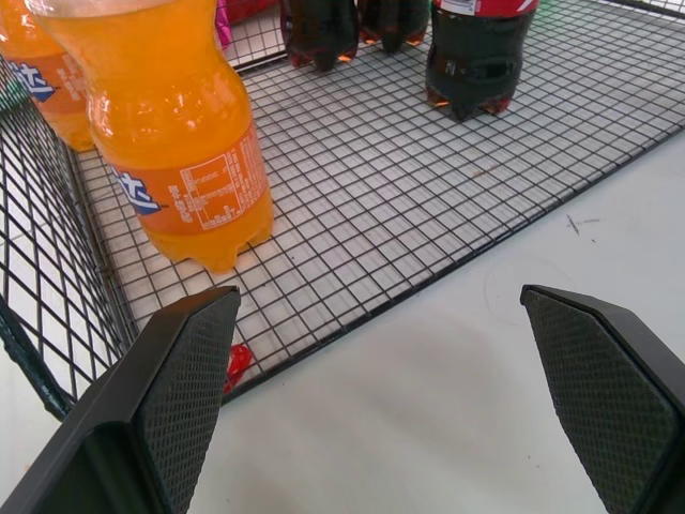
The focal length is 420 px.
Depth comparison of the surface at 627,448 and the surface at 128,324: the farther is the surface at 128,324.
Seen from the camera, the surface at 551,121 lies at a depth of twenty-eight centimetres.
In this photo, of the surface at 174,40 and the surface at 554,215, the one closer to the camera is the surface at 174,40.
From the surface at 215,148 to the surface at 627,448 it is sixteen centimetres.
